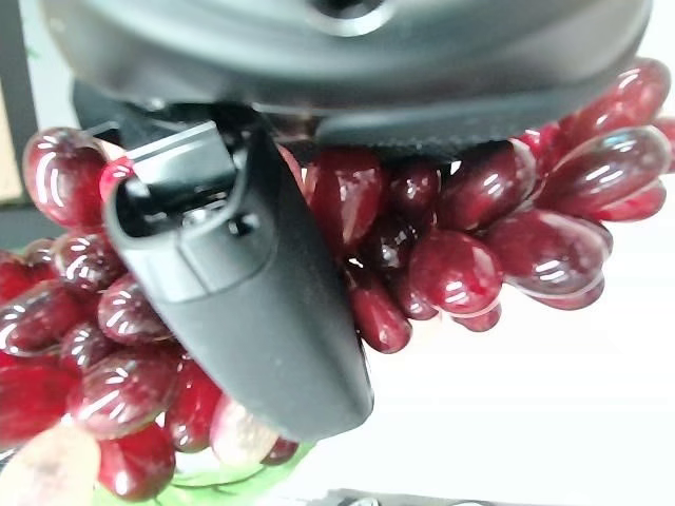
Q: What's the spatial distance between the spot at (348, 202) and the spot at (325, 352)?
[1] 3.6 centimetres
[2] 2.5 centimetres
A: [1]
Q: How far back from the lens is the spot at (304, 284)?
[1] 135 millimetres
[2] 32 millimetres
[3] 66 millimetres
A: [3]
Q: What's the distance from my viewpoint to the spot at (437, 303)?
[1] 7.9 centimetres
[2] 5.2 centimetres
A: [1]
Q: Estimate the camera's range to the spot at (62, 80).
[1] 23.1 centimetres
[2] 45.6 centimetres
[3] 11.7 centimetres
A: [1]
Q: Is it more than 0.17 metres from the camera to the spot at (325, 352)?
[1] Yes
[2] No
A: [2]
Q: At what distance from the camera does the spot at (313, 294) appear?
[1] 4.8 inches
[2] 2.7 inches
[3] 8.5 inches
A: [2]
